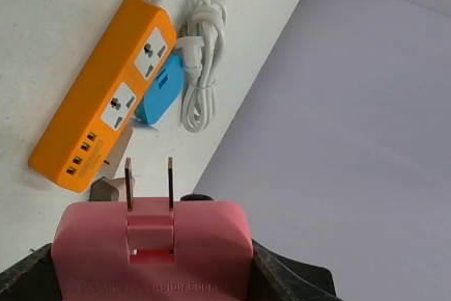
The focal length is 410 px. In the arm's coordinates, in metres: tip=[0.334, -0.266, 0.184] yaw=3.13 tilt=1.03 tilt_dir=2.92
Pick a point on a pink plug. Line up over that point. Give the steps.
Pink plug: pixel (148, 265)
Where the gripper would land: (154, 255)
Error right in the picture ≈ -0.008 m
Error up in the picture ≈ 0.014 m (measured in the arm's xy plane; from this camera angle, the point appears below the landing spot)
Picture right, in the arm's axes = (cos(yaw), sin(yaw)) = (cos(3.13), sin(3.13)) = (-1.000, 0.012)
Picture up, in the arm's axes = (-sin(yaw), cos(yaw)) = (-0.012, -1.000)
Move = error right * picture right + error up * picture up = -0.008 * (-1.000, 0.012) + 0.014 * (-0.012, -1.000) = (0.008, -0.014) m
Target = tip + move = (0.334, -0.266) + (0.008, -0.014) = (0.342, -0.280) m
Length of the move = sqrt(0.008^2 + (-0.014)^2) = 0.016 m
Lined up to begin with (within 0.02 m)? 0.016 < 0.02, so yes
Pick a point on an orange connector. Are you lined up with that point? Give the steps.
Orange connector: pixel (132, 50)
Where the gripper would land: (154, 255)
Error right in the picture ≈ 0.153 m (measured in the arm's xy plane; from this camera angle, the point appears left of the landing spot)
Error up in the picture ≈ -0.070 m (measured in the arm's xy plane; from this camera angle, the point appears above the landing spot)
Picture right, in the arm's axes = (cos(yaw), sin(yaw)) = (cos(3.13), sin(3.13)) = (-1.000, 0.012)
Picture up, in the arm's axes = (-sin(yaw), cos(yaw)) = (-0.012, -1.000)
Move = error right * picture right + error up * picture up = 0.153 * (-1.000, 0.012) + (-0.070) * (-0.012, -1.000) = (-0.152, 0.072) m
Target = tip + move = (0.334, -0.266) + (-0.152, 0.072) = (0.182, -0.194) m
Length of the move = sqrt((-0.152)^2 + 0.072^2) = 0.168 m
Lined up (within 0.02 m)? 0.168 >= 0.02, so no
